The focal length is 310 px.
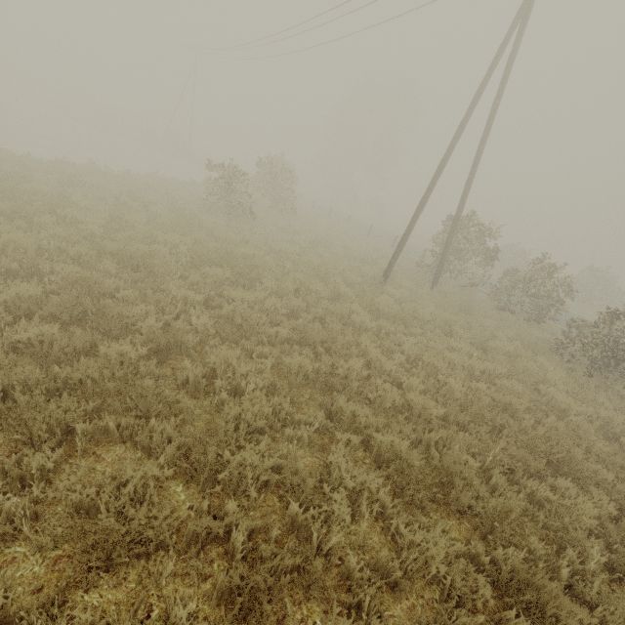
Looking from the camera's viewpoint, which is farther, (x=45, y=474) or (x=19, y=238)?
(x=19, y=238)

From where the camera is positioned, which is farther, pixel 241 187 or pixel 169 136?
pixel 169 136

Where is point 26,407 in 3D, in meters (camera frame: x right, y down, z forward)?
(-2.86, 0.95, 3.12)

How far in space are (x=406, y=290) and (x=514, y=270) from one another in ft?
19.4

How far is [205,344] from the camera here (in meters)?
5.89

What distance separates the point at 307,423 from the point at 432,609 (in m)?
2.39

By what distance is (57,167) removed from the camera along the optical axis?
1348 centimetres

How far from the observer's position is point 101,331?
17.5ft

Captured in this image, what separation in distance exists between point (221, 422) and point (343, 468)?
58.6 inches

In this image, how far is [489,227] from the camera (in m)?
14.7

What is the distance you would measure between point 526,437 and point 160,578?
5.66 meters

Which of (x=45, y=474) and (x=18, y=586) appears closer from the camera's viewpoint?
(x=18, y=586)

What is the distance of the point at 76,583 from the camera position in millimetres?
2498

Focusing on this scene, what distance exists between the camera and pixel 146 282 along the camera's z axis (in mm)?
6652

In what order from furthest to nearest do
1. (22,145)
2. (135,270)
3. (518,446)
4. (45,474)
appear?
(22,145)
(135,270)
(518,446)
(45,474)

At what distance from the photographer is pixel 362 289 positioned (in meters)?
11.0

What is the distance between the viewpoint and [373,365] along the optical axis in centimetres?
630

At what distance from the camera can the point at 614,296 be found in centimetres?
2814

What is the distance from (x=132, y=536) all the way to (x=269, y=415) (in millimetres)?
2085

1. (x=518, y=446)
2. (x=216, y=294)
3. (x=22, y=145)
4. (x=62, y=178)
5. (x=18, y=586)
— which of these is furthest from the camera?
(x=22, y=145)

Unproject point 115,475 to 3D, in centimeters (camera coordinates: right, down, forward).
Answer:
(-209, 173, 332)
